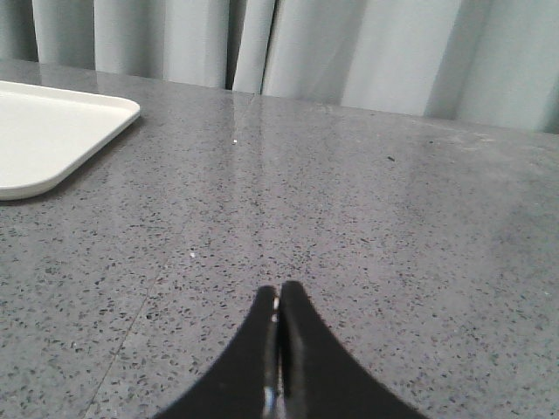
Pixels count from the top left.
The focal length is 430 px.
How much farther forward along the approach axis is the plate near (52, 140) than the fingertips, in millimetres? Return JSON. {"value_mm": 270}
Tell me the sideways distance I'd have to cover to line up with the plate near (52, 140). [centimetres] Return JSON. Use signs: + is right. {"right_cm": -19.9}
